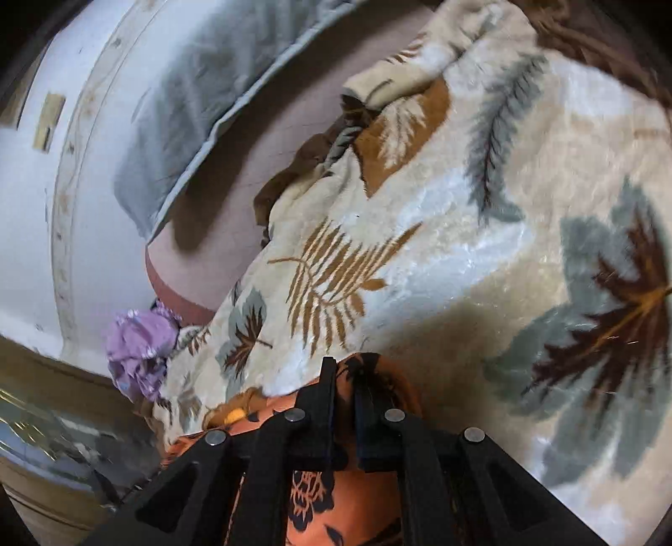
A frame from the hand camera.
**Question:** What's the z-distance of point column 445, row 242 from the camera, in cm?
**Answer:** It's roughly 15.2 centimeters from the lens.

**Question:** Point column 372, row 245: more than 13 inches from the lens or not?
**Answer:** No

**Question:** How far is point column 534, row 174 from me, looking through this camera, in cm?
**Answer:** I'd estimate 11.6 centimeters.

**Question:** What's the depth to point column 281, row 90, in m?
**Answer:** The depth is 0.235 meters.

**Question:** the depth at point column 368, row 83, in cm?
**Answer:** Point column 368, row 83 sits about 20.5 centimeters away.

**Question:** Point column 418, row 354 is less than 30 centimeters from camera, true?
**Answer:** Yes

